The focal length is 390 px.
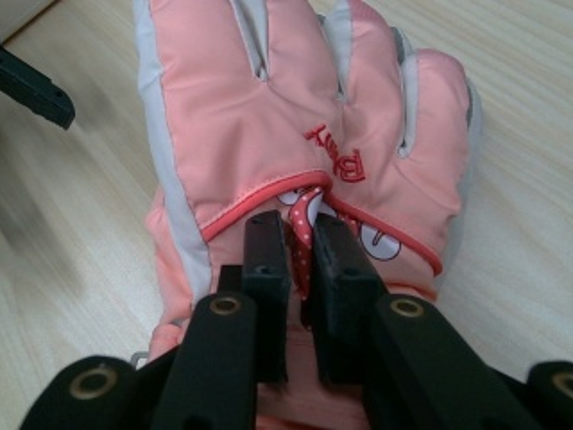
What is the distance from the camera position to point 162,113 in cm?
9.7

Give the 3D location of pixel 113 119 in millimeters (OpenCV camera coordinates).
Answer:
(-98, -54, 212)

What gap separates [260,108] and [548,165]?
0.14 m

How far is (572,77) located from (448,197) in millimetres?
122

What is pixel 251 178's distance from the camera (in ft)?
0.32

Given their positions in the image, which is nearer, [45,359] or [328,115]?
[328,115]

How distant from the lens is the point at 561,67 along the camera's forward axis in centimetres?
18.6

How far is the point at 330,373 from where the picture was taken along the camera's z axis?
2.94 inches

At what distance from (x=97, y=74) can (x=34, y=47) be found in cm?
6.1

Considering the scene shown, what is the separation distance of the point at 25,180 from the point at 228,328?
0.20 metres

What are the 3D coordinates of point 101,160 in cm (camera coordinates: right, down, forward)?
(-10.1, -3.0, 20.3)

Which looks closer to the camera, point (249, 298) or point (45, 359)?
point (249, 298)

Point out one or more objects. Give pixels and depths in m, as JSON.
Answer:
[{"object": "glove", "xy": [251, 117], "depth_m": 0.098}]

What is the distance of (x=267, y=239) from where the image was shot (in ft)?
0.28

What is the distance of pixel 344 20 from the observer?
0.13 m

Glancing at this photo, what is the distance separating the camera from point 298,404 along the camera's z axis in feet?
0.25

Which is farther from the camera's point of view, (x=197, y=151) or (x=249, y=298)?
(x=197, y=151)

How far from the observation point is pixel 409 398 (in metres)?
0.05
